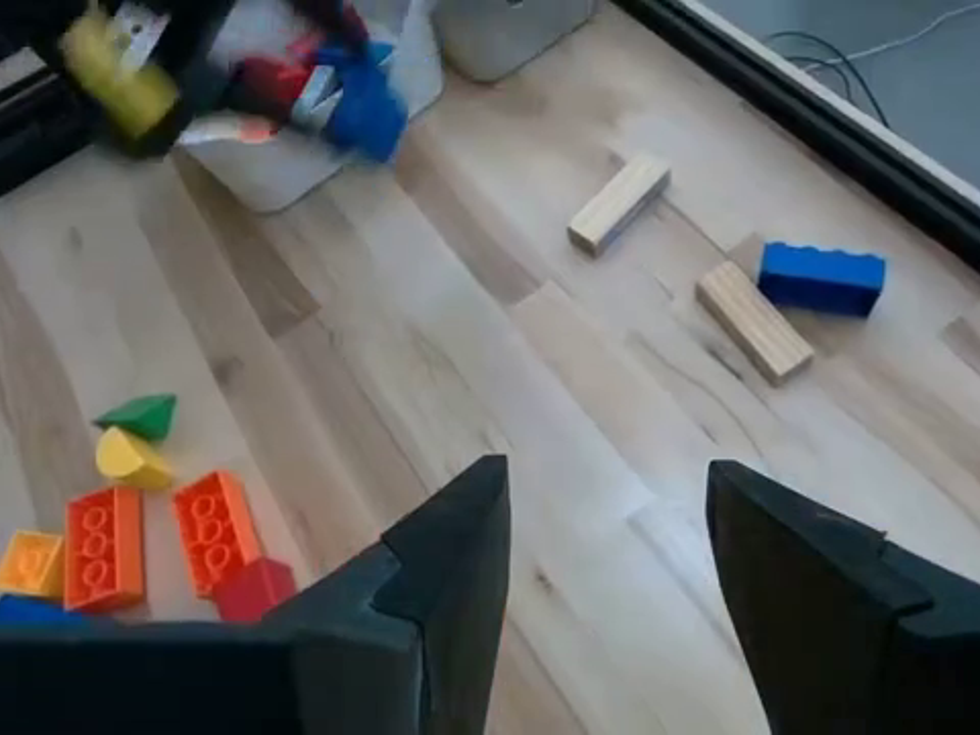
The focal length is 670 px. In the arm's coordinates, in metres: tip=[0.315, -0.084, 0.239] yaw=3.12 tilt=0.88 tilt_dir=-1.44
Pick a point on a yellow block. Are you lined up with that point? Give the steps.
Yellow block: at (127, 460)
Going straight down, the gripper lands at: (662, 650)
Error right in the picture: about -0.294 m
Error up in the picture: about 0.101 m
Picture right, in the arm's axes = (cos(yaw), sin(yaw)) = (cos(3.12), sin(3.12)) = (-1.000, 0.022)
Picture up, in the arm's axes = (-sin(yaw), cos(yaw)) = (-0.022, -1.000)
Move = error right * picture right + error up * picture up = -0.294 * (-1.000, 0.022) + 0.101 * (-0.022, -1.000) = (0.292, -0.107) m
New position = tip + move = (0.315, -0.084) + (0.292, -0.107) = (0.607, -0.191) m
Length of the move = sqrt(0.292^2 + (-0.107)^2) = 0.311 m
Lined up (within 0.02 m)? 0.311 >= 0.02, so no
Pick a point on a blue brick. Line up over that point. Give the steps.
Blue brick: at (813, 278)
Going straight down, the gripper lands at: (662, 650)
Error right in the picture: about 0.096 m
Error up in the picture: about 0.181 m
Picture right, in the arm's axes = (cos(yaw), sin(yaw)) = (cos(3.12), sin(3.12)) = (-1.000, 0.022)
Picture up, in the arm's axes = (-sin(yaw), cos(yaw)) = (-0.022, -1.000)
Move = error right * picture right + error up * picture up = 0.096 * (-1.000, 0.022) + 0.181 * (-0.022, -1.000) = (-0.100, -0.179) m
New position = tip + move = (0.315, -0.084) + (-0.100, -0.179) = (0.215, -0.263) m
Length of the move = sqrt((-0.100)^2 + (-0.179)^2) = 0.205 m
Lined up before moving (within 0.02 m)? 0.205 >= 0.02, so no
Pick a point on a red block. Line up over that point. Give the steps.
Red block: at (256, 589)
Going straight down, the gripper lands at: (662, 650)
Error right in the picture: about -0.200 m
Error up in the picture: about 0.028 m
Picture right, in the arm's axes = (cos(yaw), sin(yaw)) = (cos(3.12), sin(3.12)) = (-1.000, 0.022)
Picture up, in the arm's axes = (-sin(yaw), cos(yaw)) = (-0.022, -1.000)
Move = error right * picture right + error up * picture up = -0.200 * (-1.000, 0.022) + 0.028 * (-0.022, -1.000) = (0.199, -0.032) m
New position = tip + move = (0.315, -0.084) + (0.199, -0.032) = (0.514, -0.116) m
Length of the move = sqrt(0.199^2 + (-0.032)^2) = 0.202 m
Lined up before moving (within 0.02 m)? 0.202 >= 0.02, so no
